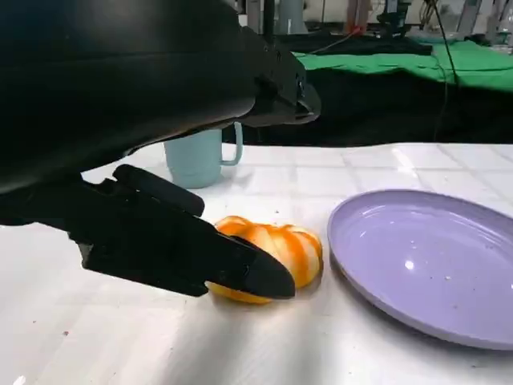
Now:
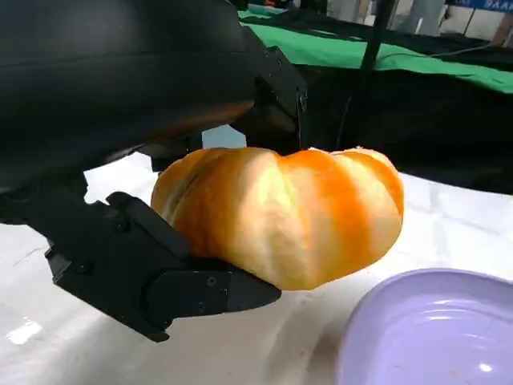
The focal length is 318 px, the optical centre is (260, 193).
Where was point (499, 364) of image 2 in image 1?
[403, 230]
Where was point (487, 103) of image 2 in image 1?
[358, 83]
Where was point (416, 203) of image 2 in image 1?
[335, 164]
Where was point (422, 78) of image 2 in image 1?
[309, 73]
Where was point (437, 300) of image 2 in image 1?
[365, 210]
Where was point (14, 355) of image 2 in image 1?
[149, 310]
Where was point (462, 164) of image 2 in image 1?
[354, 130]
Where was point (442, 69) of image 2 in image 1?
[320, 64]
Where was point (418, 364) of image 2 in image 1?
[366, 242]
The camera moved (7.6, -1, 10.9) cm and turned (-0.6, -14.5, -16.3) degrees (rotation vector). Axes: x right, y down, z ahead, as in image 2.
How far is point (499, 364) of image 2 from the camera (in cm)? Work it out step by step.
Match in image 1: (403, 230)
Lens distortion: small
Without the rotation = (403, 230) rotated by (0.6, 14.5, 16.3) degrees = (493, 290)
Disparity in y = 290 - 364 = -74 px
Pixels from centre = 290 - 193 = 97 px
Depth = (focal length * move down - pixels from centre * move ahead) / disparity = (318 * (-1) - 97 * 10.9) / (-74) = (-318 - 1057.3) / (-74) = -1375.3 / (-74) = 18.6 cm
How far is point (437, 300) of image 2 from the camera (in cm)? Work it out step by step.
Match in image 1: (365, 210)
Lens distortion: small
Without the rotation = (365, 210) rotated by (0.6, 14.5, 16.3) degrees = (453, 253)
Disparity in y = 253 - 300 = -47 px
Pixels from centre = 253 - 193 = 60 px
Depth = (focal length * move down - pixels from centre * move ahead) / disparity = (318 * (-1) - 60 * 10.9) / (-47) = (-318 - 654) / (-47) = -972 / (-47) = 20.7 cm
